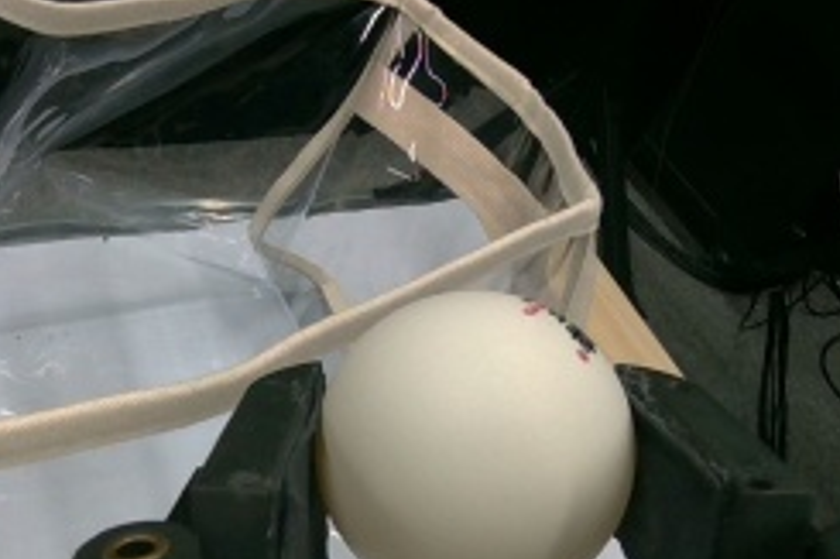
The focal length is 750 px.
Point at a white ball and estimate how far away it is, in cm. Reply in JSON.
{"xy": [474, 450], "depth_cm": 8.3}
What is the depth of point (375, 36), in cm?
34.5
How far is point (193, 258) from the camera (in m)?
0.432
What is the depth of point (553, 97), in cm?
138.0
